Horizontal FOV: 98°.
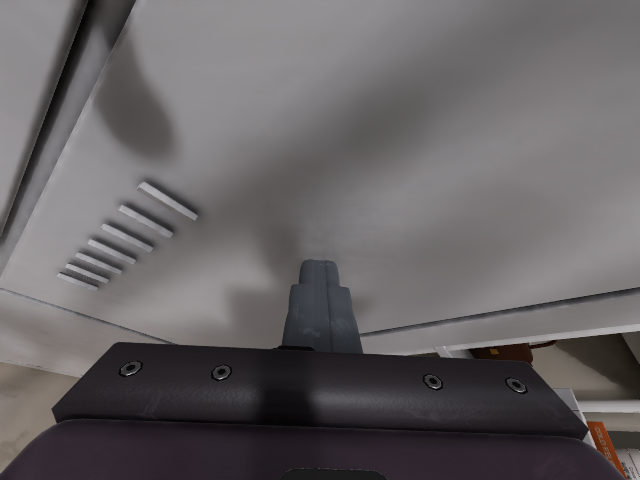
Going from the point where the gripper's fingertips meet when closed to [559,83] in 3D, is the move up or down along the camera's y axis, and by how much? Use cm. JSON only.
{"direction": "up", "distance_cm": 6.9}

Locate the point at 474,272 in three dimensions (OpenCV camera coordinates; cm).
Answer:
(9.7, 2.0, 17.5)

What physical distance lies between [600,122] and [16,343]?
0.776 m

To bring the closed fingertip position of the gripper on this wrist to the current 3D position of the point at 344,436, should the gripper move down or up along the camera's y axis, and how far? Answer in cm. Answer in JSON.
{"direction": "down", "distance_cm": 1.7}

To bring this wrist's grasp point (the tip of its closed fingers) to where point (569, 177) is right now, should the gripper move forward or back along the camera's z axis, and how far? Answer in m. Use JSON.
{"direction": "back", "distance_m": 0.049}

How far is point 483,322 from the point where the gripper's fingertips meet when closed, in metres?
0.162

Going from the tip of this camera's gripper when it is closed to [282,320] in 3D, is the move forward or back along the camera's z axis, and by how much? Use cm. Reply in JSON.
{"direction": "forward", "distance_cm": 11.1}

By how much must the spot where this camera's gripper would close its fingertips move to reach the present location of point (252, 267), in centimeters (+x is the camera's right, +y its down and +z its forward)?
(-4.7, -0.1, 3.4)

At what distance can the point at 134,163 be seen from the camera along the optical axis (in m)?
0.130

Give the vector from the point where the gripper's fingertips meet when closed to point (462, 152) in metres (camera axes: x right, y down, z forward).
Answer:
(0.057, -0.055, -0.053)

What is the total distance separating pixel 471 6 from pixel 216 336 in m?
0.360

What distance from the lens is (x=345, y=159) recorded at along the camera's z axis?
0.117 m

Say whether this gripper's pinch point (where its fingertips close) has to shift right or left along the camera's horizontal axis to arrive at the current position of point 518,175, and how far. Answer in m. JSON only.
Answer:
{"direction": "right", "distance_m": 0.083}

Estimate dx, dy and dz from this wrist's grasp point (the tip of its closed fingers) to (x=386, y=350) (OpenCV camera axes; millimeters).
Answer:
(77, 106, 155)

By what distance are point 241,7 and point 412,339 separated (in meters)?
0.286

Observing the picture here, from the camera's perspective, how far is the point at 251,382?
0.207ft

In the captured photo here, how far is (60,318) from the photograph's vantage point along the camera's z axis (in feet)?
1.122

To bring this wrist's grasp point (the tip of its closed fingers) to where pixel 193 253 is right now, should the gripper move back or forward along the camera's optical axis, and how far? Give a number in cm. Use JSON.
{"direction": "forward", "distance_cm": 2.7}

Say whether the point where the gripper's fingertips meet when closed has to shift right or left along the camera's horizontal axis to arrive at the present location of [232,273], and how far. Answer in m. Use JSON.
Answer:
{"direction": "left", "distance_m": 0.064}

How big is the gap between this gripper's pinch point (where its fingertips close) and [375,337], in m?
0.159
